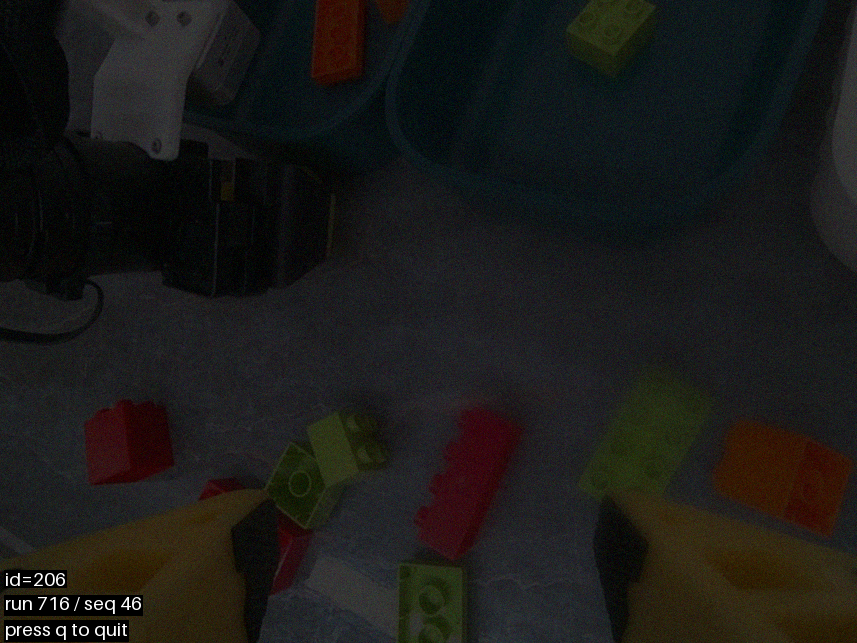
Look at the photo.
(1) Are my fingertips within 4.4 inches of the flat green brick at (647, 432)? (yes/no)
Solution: no
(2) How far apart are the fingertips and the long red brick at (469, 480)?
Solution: approximately 5.4 inches
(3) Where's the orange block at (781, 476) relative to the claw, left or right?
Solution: right
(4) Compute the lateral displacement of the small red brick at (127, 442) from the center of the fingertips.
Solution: left by 6.8 inches
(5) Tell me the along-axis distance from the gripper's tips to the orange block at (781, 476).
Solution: approximately 3.1 inches
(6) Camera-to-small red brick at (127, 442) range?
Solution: approximately 11.5 inches
